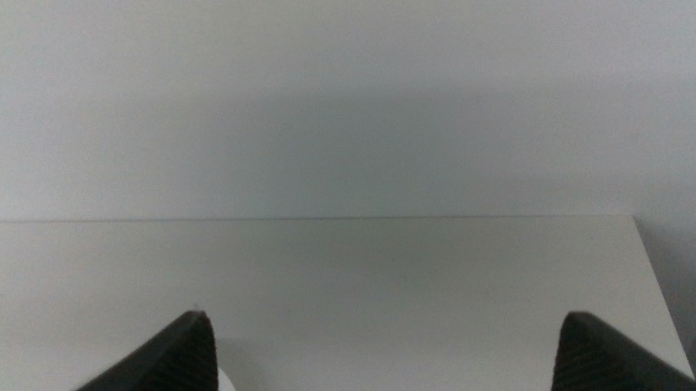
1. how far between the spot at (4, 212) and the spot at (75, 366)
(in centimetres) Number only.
28.1
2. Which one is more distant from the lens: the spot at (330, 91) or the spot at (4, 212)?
spot at (4, 212)
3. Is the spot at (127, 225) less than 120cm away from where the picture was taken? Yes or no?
yes
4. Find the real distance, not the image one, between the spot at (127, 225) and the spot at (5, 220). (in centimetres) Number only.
16.7
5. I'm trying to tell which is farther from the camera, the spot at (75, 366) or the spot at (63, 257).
spot at (63, 257)
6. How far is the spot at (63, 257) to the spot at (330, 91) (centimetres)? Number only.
39.4
